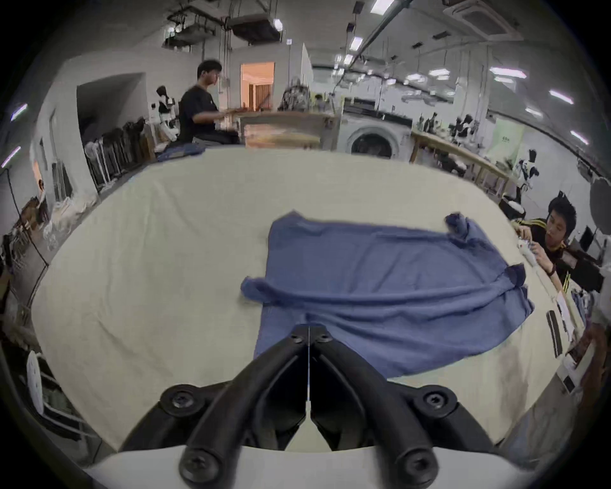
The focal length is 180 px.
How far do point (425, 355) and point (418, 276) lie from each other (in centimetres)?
14.4

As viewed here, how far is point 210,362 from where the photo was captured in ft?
0.562

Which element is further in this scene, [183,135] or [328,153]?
[183,135]

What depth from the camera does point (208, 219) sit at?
1.175 feet

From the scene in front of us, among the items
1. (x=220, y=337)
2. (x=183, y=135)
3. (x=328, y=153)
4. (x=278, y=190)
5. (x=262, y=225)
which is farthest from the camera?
(x=183, y=135)

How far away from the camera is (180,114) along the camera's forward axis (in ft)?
3.353

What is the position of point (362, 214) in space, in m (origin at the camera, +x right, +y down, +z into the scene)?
(0.136, -0.072, 0.417)

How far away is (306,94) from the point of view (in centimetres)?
118.4

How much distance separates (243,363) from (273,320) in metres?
0.068

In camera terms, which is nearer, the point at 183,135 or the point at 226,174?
the point at 226,174

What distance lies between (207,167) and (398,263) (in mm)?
695

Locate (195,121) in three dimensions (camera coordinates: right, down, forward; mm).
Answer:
(-879, -980, 1045)

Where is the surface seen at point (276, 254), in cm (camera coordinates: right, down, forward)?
(-5.0, 1.6, 30.4)

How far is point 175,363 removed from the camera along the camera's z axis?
15.8 cm

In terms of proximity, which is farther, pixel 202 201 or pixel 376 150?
pixel 376 150

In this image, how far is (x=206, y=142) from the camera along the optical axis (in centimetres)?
115.6

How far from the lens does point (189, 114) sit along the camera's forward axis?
1006 mm

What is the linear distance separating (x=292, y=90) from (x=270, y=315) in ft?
5.558

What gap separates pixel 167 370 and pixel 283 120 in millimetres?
1637

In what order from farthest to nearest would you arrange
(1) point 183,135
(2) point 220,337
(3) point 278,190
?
1. (1) point 183,135
2. (3) point 278,190
3. (2) point 220,337

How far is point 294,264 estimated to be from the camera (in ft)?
0.960

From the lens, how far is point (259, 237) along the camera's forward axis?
0.332m

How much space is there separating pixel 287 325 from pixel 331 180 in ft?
1.527
